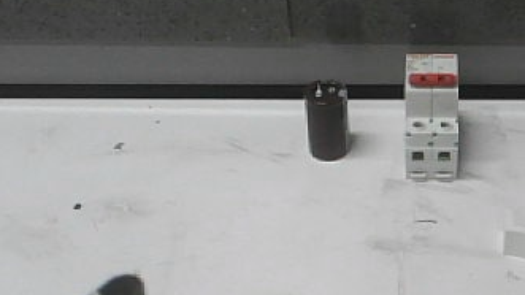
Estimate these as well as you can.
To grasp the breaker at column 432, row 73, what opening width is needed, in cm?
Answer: About 3.4 cm across.
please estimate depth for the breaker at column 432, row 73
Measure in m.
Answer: 0.510 m, roughly.
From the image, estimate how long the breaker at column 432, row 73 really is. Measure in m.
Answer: Approximately 0.084 m.
